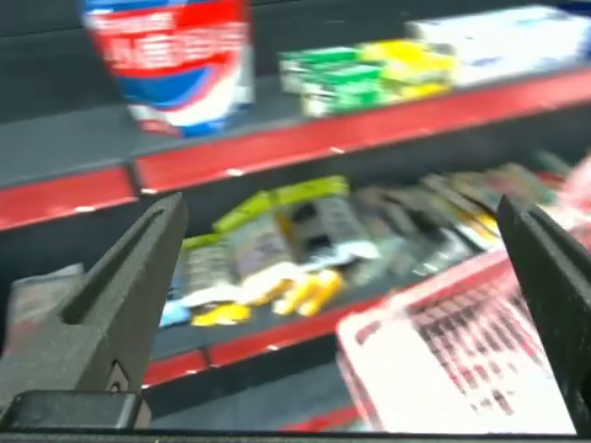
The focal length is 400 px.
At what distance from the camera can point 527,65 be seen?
0.555 m

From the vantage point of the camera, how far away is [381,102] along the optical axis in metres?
0.512

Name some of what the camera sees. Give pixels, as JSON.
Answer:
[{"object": "pink cart", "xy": [495, 345]}]

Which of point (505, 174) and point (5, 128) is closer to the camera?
point (5, 128)

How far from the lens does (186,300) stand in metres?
0.801

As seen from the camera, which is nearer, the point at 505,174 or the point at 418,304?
the point at 418,304

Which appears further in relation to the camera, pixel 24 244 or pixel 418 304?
pixel 24 244

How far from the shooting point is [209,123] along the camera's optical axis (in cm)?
48.1

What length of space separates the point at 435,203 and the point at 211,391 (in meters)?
0.727

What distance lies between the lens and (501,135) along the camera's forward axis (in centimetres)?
97.9

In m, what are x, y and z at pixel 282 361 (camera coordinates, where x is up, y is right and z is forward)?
(-0.359, -0.036, 1.049)

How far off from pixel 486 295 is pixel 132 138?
56.8 cm

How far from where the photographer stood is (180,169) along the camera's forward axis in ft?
1.580

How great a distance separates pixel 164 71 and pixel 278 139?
146 millimetres

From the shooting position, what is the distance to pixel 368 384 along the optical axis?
1.539ft

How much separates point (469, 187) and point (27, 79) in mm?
907

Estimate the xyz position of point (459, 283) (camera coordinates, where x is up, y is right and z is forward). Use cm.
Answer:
(-8.7, 22.9, 56.6)

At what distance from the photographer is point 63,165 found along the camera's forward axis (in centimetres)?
47.5
